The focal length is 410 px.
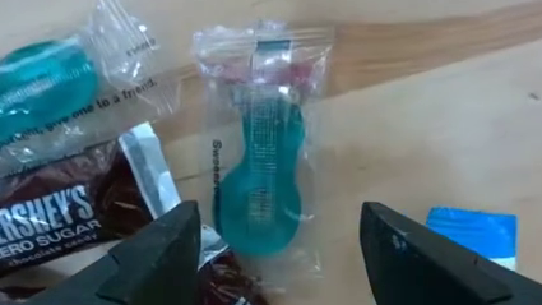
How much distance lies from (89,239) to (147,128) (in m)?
0.036

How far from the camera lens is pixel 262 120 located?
121mm

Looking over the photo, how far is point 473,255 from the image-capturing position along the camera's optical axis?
77 mm

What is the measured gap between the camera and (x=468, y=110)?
0.408ft

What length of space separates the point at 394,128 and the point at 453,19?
0.116 ft

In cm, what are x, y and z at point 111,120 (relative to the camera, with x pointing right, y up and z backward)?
(-4.8, 0.9, -12.0)

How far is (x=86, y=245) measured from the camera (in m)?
0.118

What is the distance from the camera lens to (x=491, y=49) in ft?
0.403

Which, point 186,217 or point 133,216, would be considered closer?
point 186,217

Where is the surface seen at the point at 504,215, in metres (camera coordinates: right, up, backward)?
(0.069, -0.019, -0.127)

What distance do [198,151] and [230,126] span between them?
1.2cm

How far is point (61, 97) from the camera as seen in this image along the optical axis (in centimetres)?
11.2

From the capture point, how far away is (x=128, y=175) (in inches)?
4.51

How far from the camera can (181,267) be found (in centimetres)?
8.3

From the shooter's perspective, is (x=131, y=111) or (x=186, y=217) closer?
(x=186, y=217)

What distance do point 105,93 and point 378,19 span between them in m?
0.083
